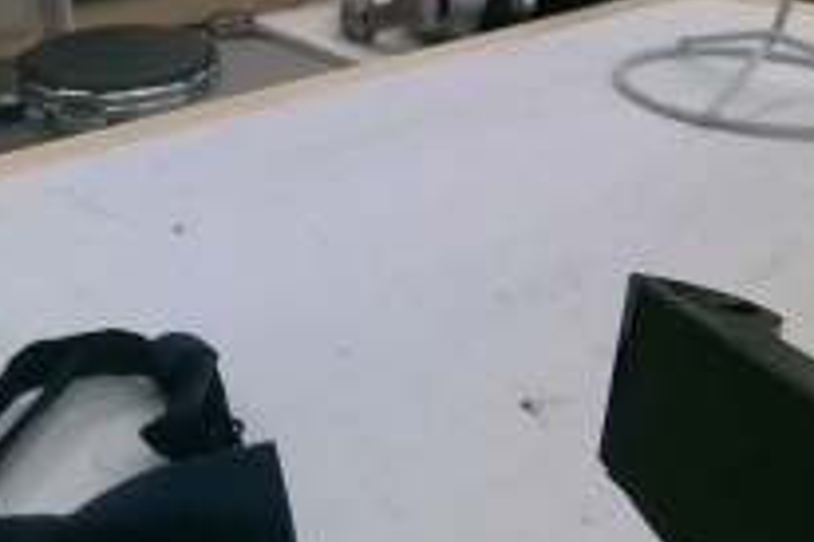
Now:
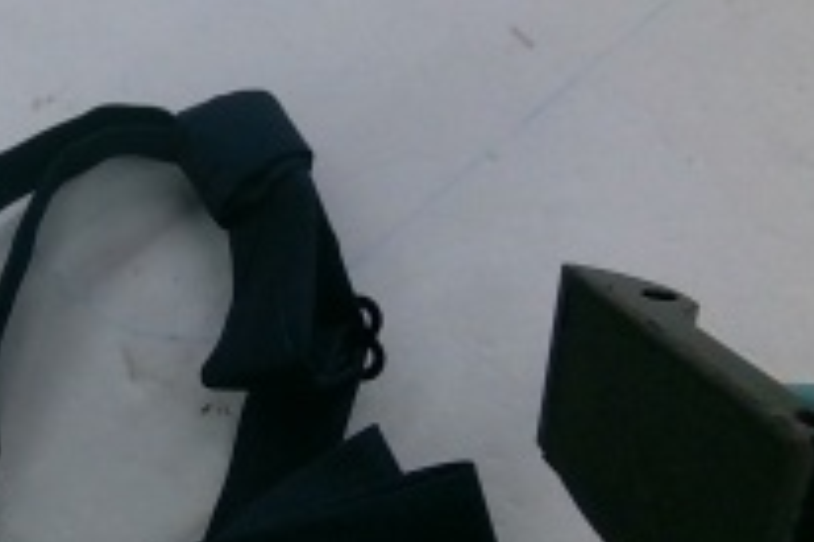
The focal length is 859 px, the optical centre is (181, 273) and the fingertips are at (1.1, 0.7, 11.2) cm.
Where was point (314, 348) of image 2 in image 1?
[201, 421]
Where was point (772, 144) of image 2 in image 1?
[472, 401]
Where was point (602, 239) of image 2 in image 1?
[379, 431]
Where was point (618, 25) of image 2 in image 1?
[395, 350]
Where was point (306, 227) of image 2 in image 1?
[205, 377]
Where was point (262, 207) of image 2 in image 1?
[186, 374]
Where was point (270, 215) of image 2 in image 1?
[189, 376]
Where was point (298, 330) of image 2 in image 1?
[192, 410]
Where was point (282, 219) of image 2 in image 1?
[194, 375]
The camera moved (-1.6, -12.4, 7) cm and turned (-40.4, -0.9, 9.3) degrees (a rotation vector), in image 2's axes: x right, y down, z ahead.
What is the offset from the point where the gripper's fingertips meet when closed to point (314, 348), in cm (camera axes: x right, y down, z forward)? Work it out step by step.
Same point in image 1: (201, 421)
Lens distortion: small
Without the rotation = (201, 421) rotated by (40.4, 0.9, -9.3) degrees = (190, -240)
Parallax in y = -240 − 348 = -588 px
Pixels from centre = -240 − 273 = -513 px
Depth = (focal length × move down − pixels from centre × move ahead) / parallax = (859 × (-12.4) − (-513) × 7) / (-588) = (-10651.6 − (-3591)) / (-588) = -7060.6 / (-588) = 12.0 cm
Right of the camera = (x − centre x) × depth / focal length = (314 − 181) × 12.0 / 859 = 1.9 cm
Down from the camera = (y − centre y) × depth / focal length = (348 − 273) × 12.0 / 859 = 1.0 cm
Offset = (right, down, depth) − fingertips = (1.9, 1.0, 12.0) − (1.1, 0.7, 11.2) = (0.8, 0.3, 0.8) cm
Between the fingers? maybe
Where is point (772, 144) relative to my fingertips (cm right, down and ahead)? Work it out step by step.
Same point in image 1: (472, 401)
Lens distortion: small
Without the rotation = (472, 401) rotated by (40.4, 0.9, -9.3) degrees = (507, -327)
Parallax in y = -327 − 144 = -471 px
Pixels from centre = -327 − 273 = -600 px
Depth = (focal length × move down − pixels from centre × move ahead) / parallax = (859 × (-12.4) − (-600) × 7) / (-471) = (-10651.6 − (-4200)) / (-471) = -6451.6 / (-471) = 13.7 cm
Right of the camera = (x − centre x) × depth / focal length = (772 − 181) × 13.7 / 859 = 9.4 cm
Down from the camera = (y − centre y) × depth / focal length = (144 − 273) × 13.7 / 859 = -2.1 cm
Offset = (right, down, depth) − fingertips = (9.4, -2.1, 13.7) − (1.1, 0.7, 11.2) = (8.3, -2.8, 2.5) cm
Between the fingers? no
